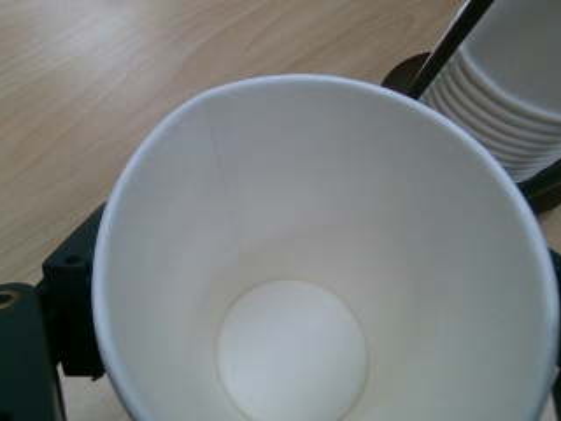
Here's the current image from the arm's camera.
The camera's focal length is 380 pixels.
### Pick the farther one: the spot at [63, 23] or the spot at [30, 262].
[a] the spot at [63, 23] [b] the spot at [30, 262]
[a]

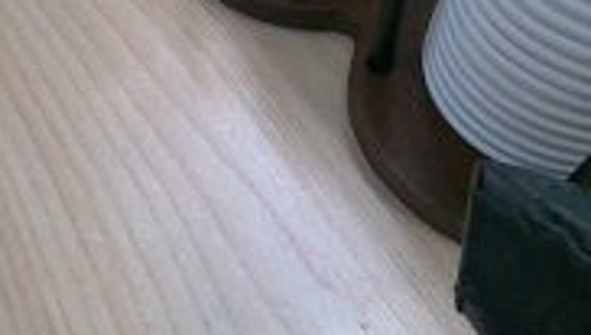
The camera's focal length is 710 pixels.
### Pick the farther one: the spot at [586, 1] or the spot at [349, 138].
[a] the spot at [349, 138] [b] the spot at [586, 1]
[a]

